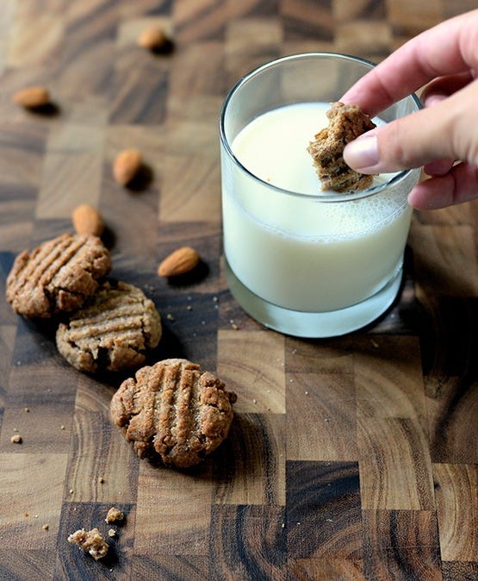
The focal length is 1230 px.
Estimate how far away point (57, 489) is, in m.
0.482
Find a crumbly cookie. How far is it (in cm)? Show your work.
Pixel: (173, 412)
Edges: (110, 404), (232, 420)
Apparent span = √((232 − 110)² + (420 − 404)²) = 123 px
Actual span ≈ 4.8 cm
Depth = focal length × actual span / apparent span = 1230 × 4.8 / 123 = 48.0 cm
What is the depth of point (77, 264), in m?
0.504
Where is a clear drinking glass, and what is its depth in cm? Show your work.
Pixel: (307, 228)
Edges: (284, 58), (328, 334)
Apparent span = √((328 − 284)² + (334 − 58)²) = 279 px
Actual span ≈ 11.2 cm
Depth = focal length × actual span / apparent span = 1230 × 11.2 / 279 = 49.4 cm
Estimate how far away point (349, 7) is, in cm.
61.6
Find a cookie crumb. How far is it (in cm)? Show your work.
Pixel: (90, 542)
Edges: (71, 534), (107, 551)
Apparent span = √((107 − 71)² + (551 − 534)²) = 40 px
Actual span ≈ 1.5 cm
Depth = focal length × actual span / apparent span = 1230 × 1.5 / 40 = 46.1 cm
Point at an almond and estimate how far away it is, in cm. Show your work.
Pixel: (178, 262)
Edges: (158, 273), (196, 253)
Apparent span = √((196 − 158)² + (273 − 253)²) = 43 px
Actual span ≈ 1.9 cm
Depth = focal length × actual span / apparent span = 1230 × 1.9 / 43 = 54.3 cm
